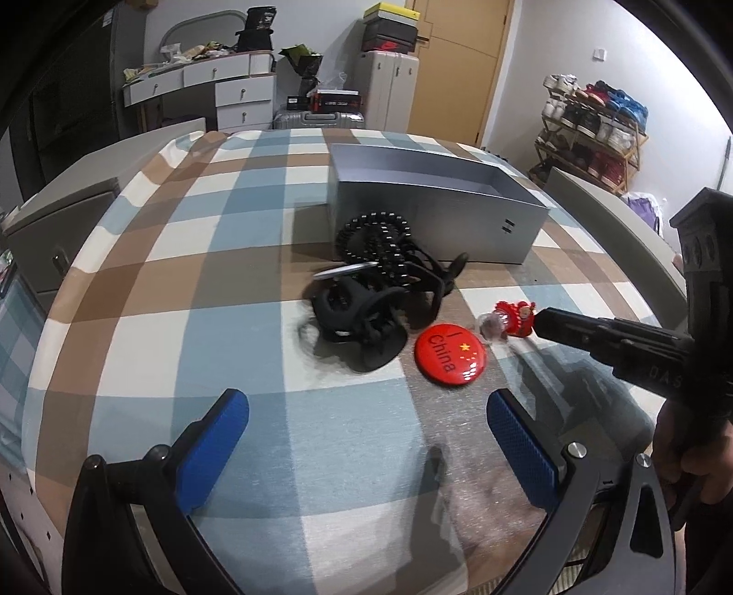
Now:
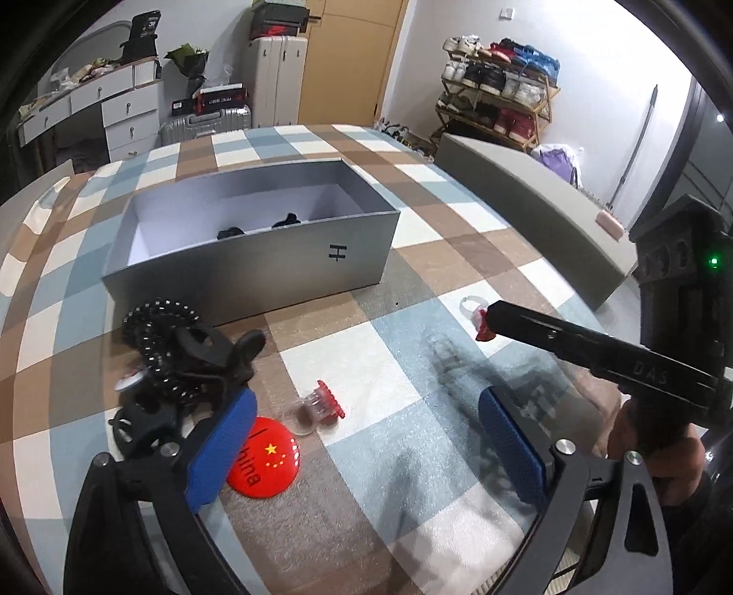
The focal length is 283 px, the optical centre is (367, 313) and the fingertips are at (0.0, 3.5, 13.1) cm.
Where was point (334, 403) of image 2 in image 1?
[515, 320]
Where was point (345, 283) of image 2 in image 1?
[500, 256]
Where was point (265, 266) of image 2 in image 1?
[456, 219]
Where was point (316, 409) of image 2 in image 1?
[501, 322]
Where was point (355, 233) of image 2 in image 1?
[520, 216]
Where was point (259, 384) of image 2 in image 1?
[446, 307]
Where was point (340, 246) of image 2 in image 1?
[510, 222]
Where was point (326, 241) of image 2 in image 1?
[502, 215]
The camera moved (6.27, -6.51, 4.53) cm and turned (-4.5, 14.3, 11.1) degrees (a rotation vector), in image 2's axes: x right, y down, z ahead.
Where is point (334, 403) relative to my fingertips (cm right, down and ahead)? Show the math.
Same point in image 1: (515, 320)
Lens distortion: large, but it has little effect on this depth
With the camera's turn undone = (515, 320) rotated by (4.5, -14.3, -11.1) degrees = (431, 278)
Disparity in y = 278 - 403 = -125 px
Pixels from centre = 278 - 313 = -35 px
Depth = (focal length * move down - pixels from centre * move ahead) / disparity = (283 * (-6.51) - (-35) * 4.53) / (-125) = (-1842.33 - (-158.55)) / (-125) = -1683.78 / (-125) = 13.5 cm
Right of the camera: about -1.6 cm
Down from the camera: about 4.5 cm
Offset = (right, down, depth) - fingertips = (-1.6, 4.5, 13.5) - (0.0, 3.5, 13.1) = (-1.6, 1.0, 0.4) cm
Is that point where the fingertips would close? maybe
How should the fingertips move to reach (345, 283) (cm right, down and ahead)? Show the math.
Same point in image 1: (500, 256)
Lens distortion: too large to triangulate
Estimated depth: about 19.7 cm
Right of the camera = (x - centre x) * depth / focal length = (345 - 367) * 19.7 / 283 = -1.5 cm
Down from the camera = (y - centre y) * depth / focal length = (283 - 313) * 19.7 / 283 = -2.1 cm
Offset = (right, down, depth) - fingertips = (-1.5, -2.1, 19.7) - (0.0, 3.5, 13.1) = (-1.5, -5.6, 6.6) cm
Is that point where the fingertips would close? no
